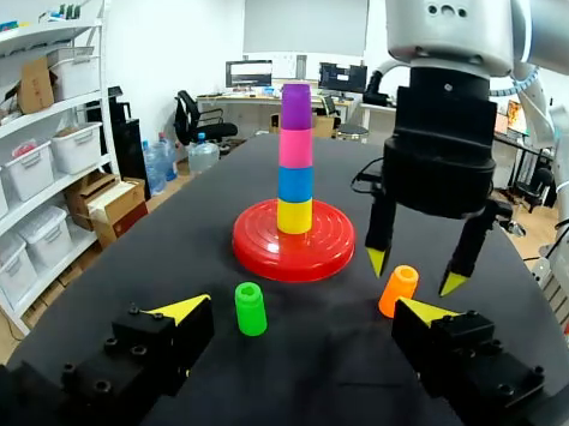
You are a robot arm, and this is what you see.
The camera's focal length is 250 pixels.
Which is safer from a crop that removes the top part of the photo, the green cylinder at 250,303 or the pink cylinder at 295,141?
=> the green cylinder
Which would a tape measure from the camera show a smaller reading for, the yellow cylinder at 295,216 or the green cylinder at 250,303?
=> the green cylinder
